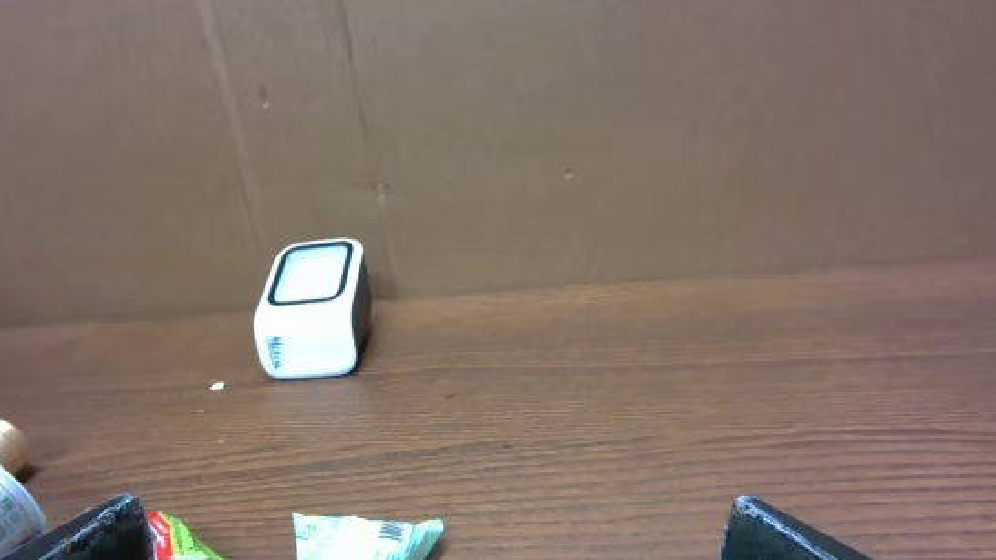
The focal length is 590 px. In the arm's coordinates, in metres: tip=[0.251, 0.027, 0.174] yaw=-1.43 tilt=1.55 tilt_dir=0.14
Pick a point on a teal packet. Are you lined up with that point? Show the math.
Teal packet: pixel (358, 553)
Where the gripper would land, going straight down: below the image
Offset right in the image ≈ -0.059 m
Offset up in the image ≈ 0.138 m
Image right, in the arm's axes = (cos(yaw), sin(yaw)) = (cos(-1.43), sin(-1.43)) = (0.140, -0.990)
Image up, in the arm's axes = (-sin(yaw), cos(yaw)) = (0.990, 0.140)
Move = offset right × image right + offset up × image up = -0.059 × (0.140, -0.990) + 0.138 × (0.990, 0.140) = (0.128, 0.078) m
Target = tip + move = (0.251, 0.027) + (0.128, 0.078) = (0.379, 0.105) m
Length of the move = √(0.128² + 0.078²) = 0.150 m
Lined up (within 0.02 m)? 0.150 ≥ 0.02, so no
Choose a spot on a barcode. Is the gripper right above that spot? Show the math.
Barcode: pixel (391, 529)
Where the gripper would land, going straight down: below the image
Offset right in the image ≈ -0.045 m
Offset up in the image ≈ 0.153 m
Image right, in the arm's axes = (cos(yaw), sin(yaw)) = (cos(-1.43), sin(-1.43)) = (0.140, -0.990)
Image up, in the arm's axes = (-sin(yaw), cos(yaw)) = (0.990, 0.140)
Move = offset right × image right + offset up × image up = -0.045 × (0.140, -0.990) + 0.153 × (0.990, 0.140) = (0.145, 0.066) m
Target = tip + move = (0.251, 0.027) + (0.145, 0.066) = (0.396, 0.093) m
Length of the move = √(0.145² + 0.066²) = 0.159 m
Lined up (within 0.02 m)? 0.159 ≥ 0.02, so no
